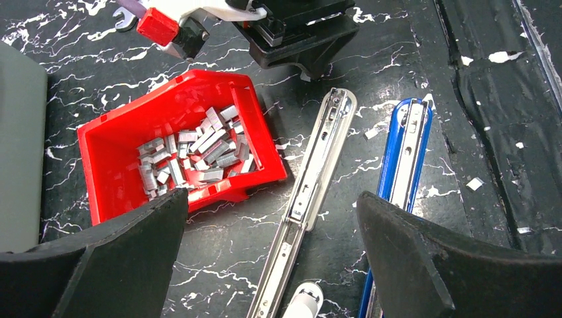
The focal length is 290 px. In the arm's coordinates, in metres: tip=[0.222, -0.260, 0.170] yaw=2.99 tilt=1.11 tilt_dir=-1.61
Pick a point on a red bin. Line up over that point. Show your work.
Red bin: pixel (166, 112)
Going straight down, the gripper lands at: (305, 209)
Offset right in the image ≈ -0.141 m
Offset up in the image ≈ 0.102 m
Image right, in the arm's axes = (cos(yaw), sin(yaw)) = (cos(2.99), sin(2.99)) = (-0.989, 0.151)
Image up, in the arm's axes = (-sin(yaw), cos(yaw)) = (-0.151, -0.989)
Move = offset right × image right + offset up × image up = -0.141 × (-0.989, 0.151) + 0.102 × (-0.151, -0.989) = (0.124, -0.122) m
Goal = tip + move = (0.222, -0.260) + (0.124, -0.122) = (0.346, -0.382) m
Distance to move = √(0.124² + (-0.122)²) = 0.174 m
Already lined up (within 0.02 m)? 0.174 ≥ 0.02, so no
